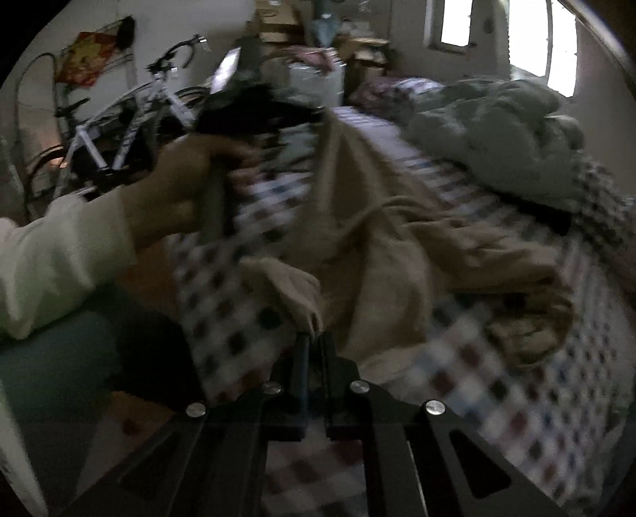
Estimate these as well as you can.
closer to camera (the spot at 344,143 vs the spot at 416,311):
the spot at 416,311
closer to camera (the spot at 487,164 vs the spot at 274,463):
the spot at 274,463
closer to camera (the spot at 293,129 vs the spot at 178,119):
the spot at 293,129
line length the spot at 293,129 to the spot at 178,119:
112.7 cm
